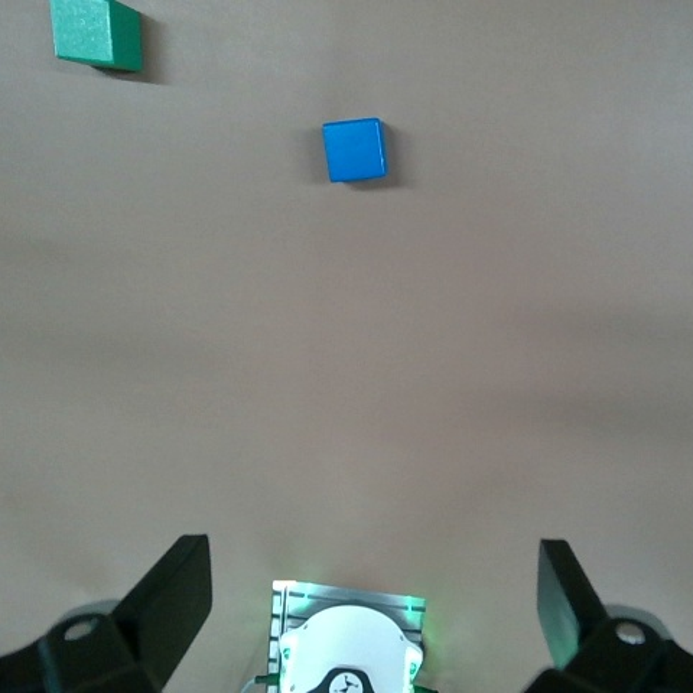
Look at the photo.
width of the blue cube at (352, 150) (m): 0.053
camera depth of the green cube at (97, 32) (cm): 45.4
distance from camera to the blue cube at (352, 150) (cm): 48.6
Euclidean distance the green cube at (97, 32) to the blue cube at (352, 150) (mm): 227
